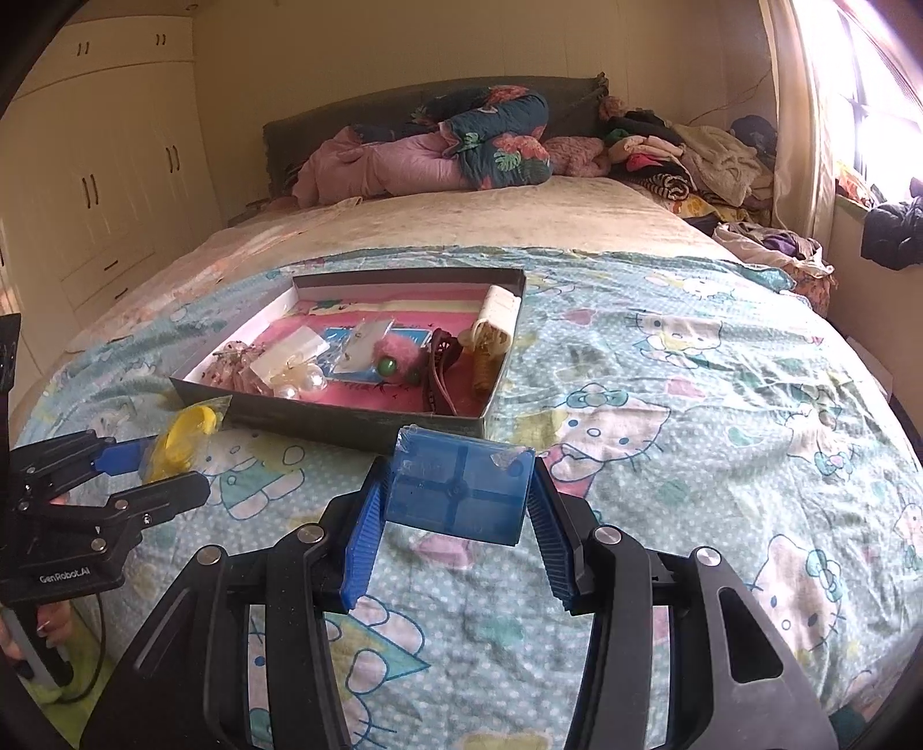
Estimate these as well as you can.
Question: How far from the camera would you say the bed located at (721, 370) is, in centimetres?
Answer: 24.7 cm

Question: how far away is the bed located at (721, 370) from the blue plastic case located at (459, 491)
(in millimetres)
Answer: 278 mm

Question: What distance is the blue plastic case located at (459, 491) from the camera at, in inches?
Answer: 3.8 in

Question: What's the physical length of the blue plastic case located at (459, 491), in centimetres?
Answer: 4.0 cm

